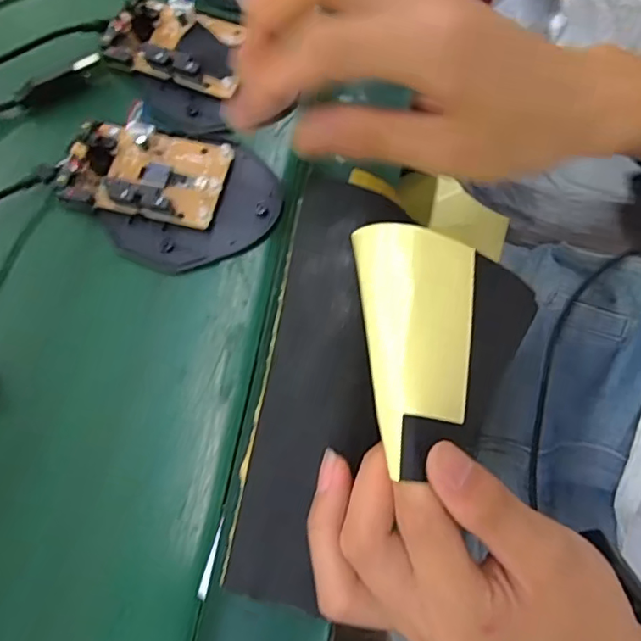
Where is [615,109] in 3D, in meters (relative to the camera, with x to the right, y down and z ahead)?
(0.120, -0.086, 0.217)

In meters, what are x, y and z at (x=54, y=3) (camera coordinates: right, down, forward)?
(-0.158, -0.189, 0.331)

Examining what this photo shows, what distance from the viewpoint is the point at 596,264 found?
43.2 centimetres

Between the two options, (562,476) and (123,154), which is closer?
(123,154)

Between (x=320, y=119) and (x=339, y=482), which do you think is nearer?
(x=320, y=119)

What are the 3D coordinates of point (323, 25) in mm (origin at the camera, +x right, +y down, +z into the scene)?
(1, -103, 189)

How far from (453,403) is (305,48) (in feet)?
0.474

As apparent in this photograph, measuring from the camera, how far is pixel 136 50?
29.6 cm

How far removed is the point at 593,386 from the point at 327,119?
0.296 metres

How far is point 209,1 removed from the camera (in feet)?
1.046

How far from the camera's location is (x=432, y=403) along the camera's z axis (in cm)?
21.4

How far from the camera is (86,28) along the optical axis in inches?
11.78

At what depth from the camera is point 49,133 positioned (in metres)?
0.299

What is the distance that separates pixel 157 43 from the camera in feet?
0.973

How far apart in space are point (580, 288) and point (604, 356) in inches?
2.53

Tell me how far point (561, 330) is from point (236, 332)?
29.3cm

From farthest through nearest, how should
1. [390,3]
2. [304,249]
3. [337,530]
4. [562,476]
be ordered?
[562,476], [304,249], [337,530], [390,3]

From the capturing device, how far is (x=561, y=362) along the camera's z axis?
0.423 meters

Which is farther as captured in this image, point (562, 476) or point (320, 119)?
point (562, 476)

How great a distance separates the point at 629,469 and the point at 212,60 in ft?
1.171

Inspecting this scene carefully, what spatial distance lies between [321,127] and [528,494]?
30.6cm

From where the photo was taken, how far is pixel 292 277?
0.246 m

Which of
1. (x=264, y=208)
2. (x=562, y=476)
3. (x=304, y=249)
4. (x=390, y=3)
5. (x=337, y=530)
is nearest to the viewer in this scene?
(x=390, y=3)
